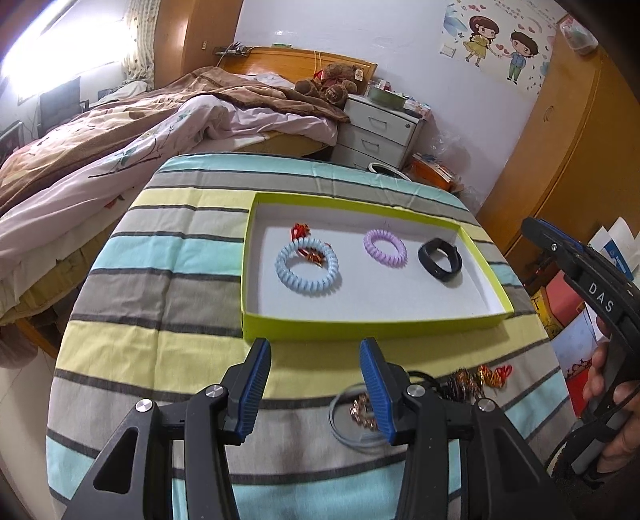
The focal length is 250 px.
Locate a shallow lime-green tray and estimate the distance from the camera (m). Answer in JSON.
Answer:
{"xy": [372, 322], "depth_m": 0.162}

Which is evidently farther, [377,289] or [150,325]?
[377,289]

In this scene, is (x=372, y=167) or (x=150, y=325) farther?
(x=372, y=167)

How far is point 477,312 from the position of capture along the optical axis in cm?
24.2

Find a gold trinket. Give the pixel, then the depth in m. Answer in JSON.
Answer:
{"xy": [362, 412], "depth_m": 0.149}

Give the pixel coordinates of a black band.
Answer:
(440, 259)

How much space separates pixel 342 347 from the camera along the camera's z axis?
18.2 cm

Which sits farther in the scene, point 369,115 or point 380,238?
point 369,115

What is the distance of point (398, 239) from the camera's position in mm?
279

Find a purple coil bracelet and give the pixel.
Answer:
[385,246]

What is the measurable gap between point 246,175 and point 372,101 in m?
1.118

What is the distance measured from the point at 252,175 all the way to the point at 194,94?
1.344 meters

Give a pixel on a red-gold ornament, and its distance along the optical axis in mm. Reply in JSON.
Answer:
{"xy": [301, 231], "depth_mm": 239}

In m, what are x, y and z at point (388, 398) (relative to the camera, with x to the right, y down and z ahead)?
(0.023, 0.039, 0.072)

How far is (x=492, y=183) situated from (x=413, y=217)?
1.581m

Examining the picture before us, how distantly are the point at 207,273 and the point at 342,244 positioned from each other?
0.139 metres

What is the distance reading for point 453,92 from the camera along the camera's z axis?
1053 millimetres

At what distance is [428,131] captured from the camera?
1266mm

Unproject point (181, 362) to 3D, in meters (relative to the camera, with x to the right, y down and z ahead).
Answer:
(-0.092, 0.056, 0.142)

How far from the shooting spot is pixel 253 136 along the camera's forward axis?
775mm

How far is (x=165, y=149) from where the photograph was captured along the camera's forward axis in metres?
0.463

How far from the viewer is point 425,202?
0.398 meters

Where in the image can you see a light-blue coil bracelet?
(308, 266)
